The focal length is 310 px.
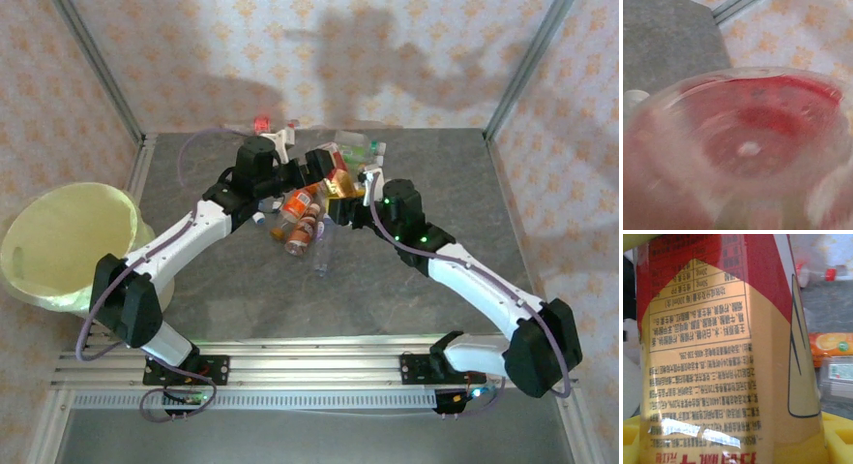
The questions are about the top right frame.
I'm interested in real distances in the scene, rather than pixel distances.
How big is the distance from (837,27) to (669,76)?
14.59 inches

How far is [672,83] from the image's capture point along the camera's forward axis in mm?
542

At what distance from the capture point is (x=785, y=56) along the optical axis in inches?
28.38

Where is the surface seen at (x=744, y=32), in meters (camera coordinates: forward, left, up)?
(0.776, -0.015, 0.210)

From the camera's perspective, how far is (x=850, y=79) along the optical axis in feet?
2.125

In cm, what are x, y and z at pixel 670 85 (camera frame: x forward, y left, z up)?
(53.9, 12.2, 5.3)

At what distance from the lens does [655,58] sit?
527 mm

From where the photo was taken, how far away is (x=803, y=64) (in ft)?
2.289

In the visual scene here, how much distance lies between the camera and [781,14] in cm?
72.0

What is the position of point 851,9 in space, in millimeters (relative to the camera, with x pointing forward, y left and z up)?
(639, -232, 219)

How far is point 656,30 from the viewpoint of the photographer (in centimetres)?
55.6

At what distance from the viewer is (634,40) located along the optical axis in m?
0.499

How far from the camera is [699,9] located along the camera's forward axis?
0.721 metres
